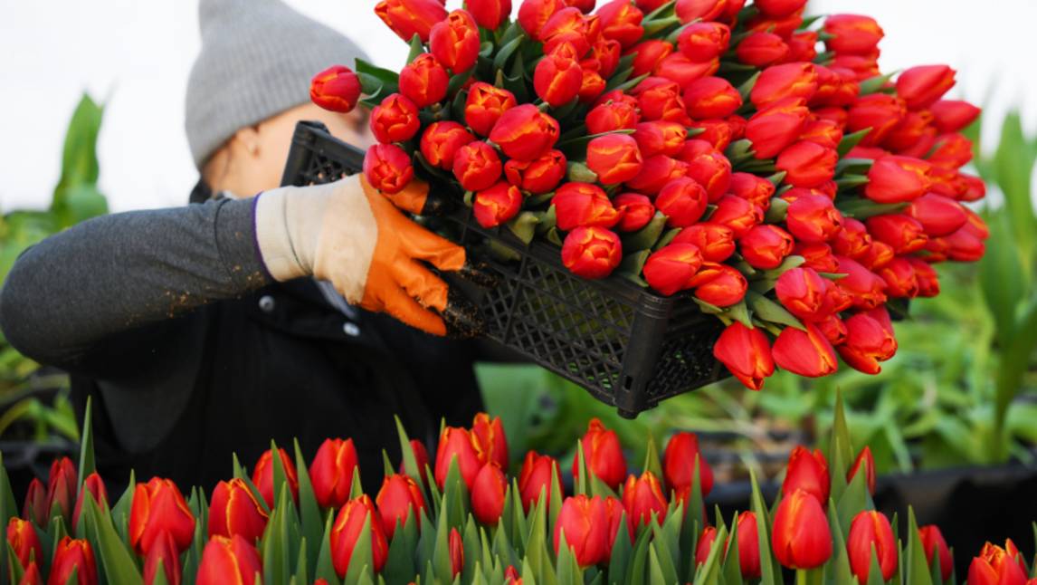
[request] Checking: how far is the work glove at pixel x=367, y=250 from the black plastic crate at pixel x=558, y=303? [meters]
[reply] 0.2 m.
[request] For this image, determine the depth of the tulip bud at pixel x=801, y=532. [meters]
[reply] 1.2 m.
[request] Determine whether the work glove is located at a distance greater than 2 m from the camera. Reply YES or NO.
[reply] NO.
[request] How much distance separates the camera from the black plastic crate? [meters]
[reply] 1.3 m.
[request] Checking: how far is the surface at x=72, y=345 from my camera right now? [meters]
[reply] 1.5 m.
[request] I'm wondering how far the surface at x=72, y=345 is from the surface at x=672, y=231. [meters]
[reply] 0.6 m.
